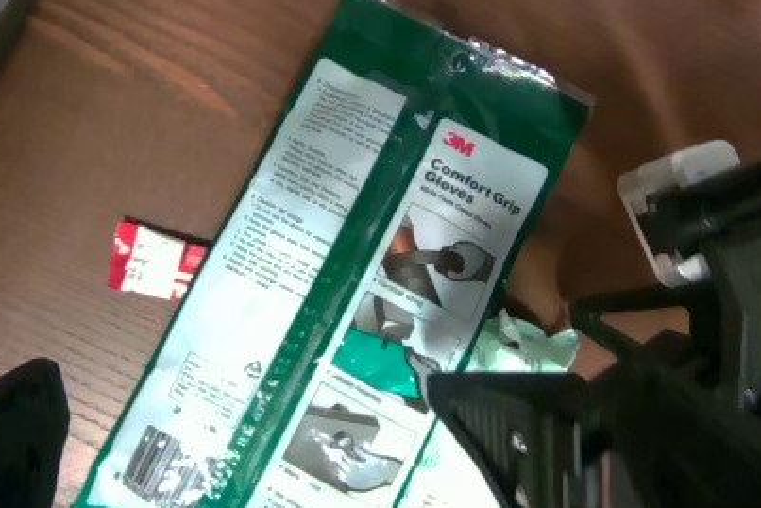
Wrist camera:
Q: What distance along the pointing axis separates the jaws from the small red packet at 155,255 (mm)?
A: 189
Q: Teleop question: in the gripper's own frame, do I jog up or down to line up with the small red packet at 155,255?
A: down
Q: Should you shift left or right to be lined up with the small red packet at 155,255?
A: left
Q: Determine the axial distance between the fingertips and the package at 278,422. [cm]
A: 13.6
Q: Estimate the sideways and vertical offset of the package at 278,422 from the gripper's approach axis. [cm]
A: 2.8 left, 15.5 down
